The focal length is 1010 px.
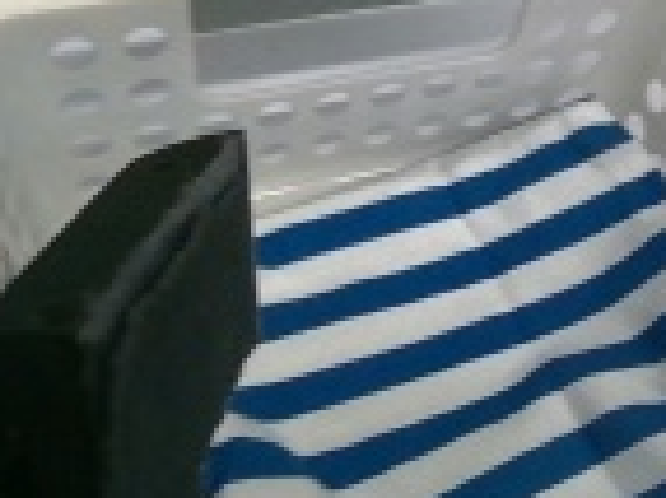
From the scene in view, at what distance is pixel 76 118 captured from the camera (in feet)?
0.742

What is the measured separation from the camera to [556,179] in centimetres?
25.4

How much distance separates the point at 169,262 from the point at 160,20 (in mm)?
141

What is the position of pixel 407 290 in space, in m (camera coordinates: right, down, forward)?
(0.019, 0.010, 0.251)

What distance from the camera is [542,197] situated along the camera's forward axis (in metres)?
0.255

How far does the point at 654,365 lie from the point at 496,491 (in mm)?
47

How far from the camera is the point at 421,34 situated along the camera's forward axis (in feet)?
0.777

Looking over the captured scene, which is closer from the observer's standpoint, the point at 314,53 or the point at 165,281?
the point at 165,281

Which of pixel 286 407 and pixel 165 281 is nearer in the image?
pixel 165 281

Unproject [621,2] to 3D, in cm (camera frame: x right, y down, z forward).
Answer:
(7.3, -6.2, 24.5)

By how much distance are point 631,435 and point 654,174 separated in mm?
66

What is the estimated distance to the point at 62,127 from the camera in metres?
0.226

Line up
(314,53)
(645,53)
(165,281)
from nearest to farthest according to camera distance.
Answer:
(165,281) → (314,53) → (645,53)

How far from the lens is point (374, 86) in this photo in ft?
0.807

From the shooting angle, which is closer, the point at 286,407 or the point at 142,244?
the point at 142,244

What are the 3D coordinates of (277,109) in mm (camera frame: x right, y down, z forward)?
(-12, -33, 243)

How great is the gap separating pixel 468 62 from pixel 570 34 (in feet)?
0.092

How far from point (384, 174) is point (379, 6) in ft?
0.188

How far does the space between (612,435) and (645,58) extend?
0.100m

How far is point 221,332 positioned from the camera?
0.303 ft

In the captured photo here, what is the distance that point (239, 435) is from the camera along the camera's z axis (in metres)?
0.225

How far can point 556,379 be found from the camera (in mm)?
235

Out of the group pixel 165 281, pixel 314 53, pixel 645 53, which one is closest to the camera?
pixel 165 281
